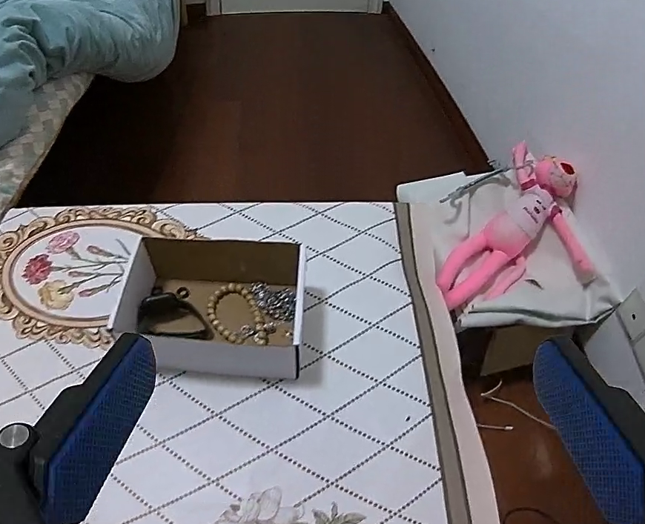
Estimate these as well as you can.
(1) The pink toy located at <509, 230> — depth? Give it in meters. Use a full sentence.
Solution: The distance between the lens and the pink toy located at <509, 230> is 0.858 m.
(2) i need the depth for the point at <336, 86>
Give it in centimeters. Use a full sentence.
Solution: In camera coordinates, the point at <336, 86> has a depth of 162.4 cm.
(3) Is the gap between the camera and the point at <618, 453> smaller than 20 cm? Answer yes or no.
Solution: Yes.
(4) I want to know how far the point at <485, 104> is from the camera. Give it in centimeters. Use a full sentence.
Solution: The range from the camera to the point at <485, 104> is 121.8 cm.
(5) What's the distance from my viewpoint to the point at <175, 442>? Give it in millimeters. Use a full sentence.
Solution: From the viewpoint of this photo, the point at <175, 442> is 395 mm away.
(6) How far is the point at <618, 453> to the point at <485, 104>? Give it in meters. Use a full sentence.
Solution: Measured in 3D, the distance from the point at <618, 453> to the point at <485, 104> is 1.316 m.
